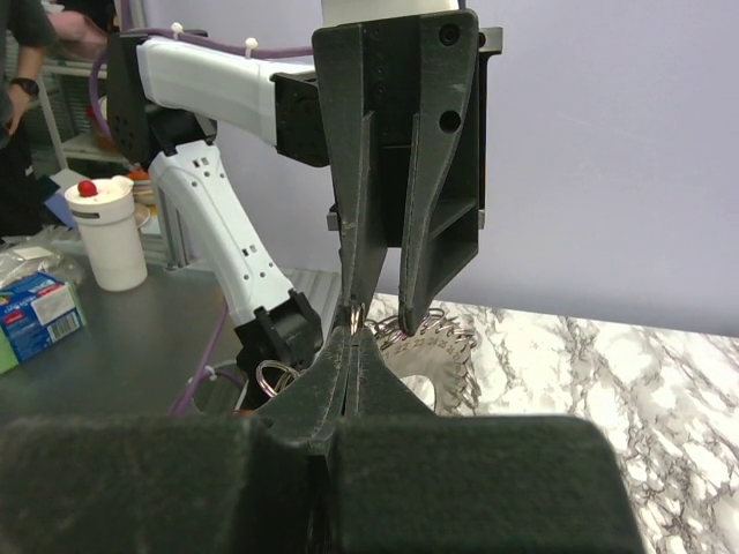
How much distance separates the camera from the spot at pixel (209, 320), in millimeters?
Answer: ~686 millimeters
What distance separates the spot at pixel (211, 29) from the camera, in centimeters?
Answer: ~62.3 centimeters
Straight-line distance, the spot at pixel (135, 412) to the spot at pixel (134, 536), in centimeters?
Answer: ~59.4 centimeters
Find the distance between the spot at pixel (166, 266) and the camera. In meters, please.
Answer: ~0.795 meters
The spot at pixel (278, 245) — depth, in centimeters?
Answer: ~80.1 centimeters
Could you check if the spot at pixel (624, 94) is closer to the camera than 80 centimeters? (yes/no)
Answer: Yes
